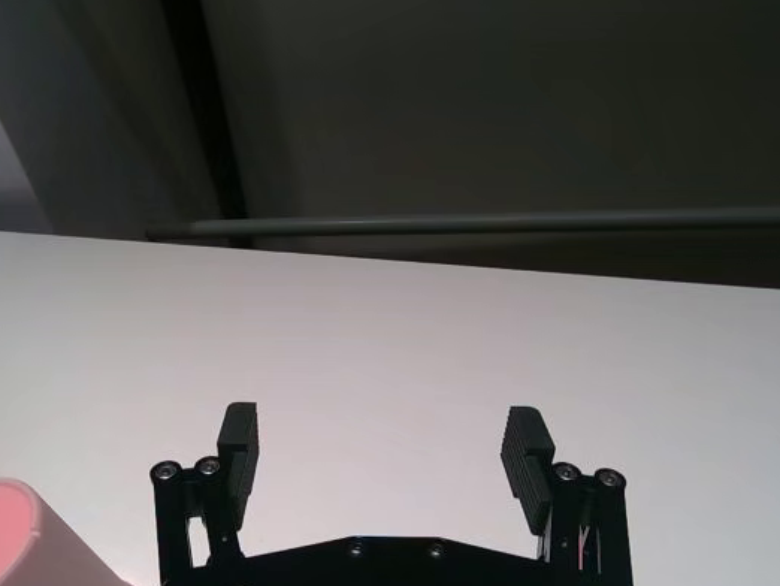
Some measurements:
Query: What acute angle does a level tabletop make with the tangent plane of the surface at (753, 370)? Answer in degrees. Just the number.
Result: 0
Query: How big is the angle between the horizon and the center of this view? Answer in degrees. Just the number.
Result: 34
